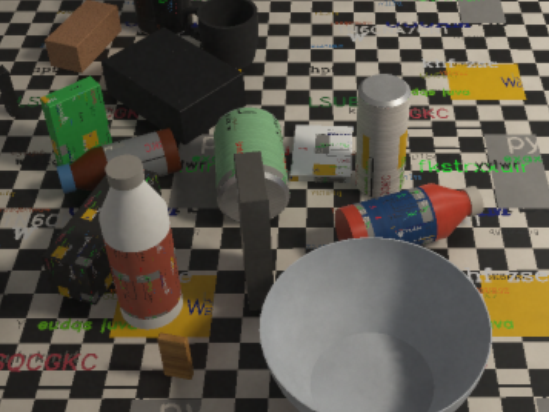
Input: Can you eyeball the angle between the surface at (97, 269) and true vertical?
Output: about 1 degree
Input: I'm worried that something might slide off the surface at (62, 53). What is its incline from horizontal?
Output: about 89 degrees
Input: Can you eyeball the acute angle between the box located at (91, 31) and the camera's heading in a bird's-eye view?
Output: about 24 degrees
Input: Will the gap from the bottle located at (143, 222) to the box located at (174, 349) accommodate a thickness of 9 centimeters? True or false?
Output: false
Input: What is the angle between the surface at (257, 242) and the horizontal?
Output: about 90 degrees
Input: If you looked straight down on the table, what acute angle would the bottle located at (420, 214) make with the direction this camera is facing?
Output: about 74 degrees
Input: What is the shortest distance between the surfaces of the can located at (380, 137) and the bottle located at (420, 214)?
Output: about 3 centimeters
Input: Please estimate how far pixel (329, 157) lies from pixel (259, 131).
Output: about 10 centimeters
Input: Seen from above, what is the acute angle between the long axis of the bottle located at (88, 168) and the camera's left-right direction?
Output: about 21 degrees
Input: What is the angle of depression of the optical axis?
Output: about 45 degrees
